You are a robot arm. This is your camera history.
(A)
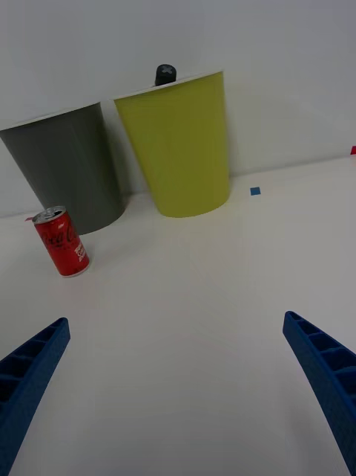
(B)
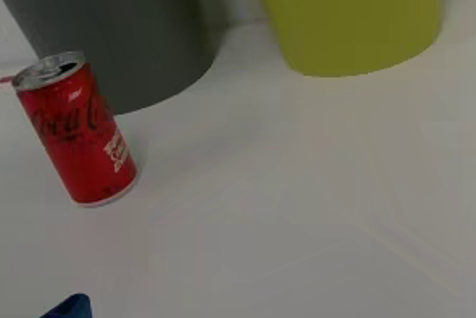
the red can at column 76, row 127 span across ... 0.052 m.
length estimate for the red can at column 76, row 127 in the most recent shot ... 0.111 m.
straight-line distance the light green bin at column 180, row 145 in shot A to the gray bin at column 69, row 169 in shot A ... 0.209 m.
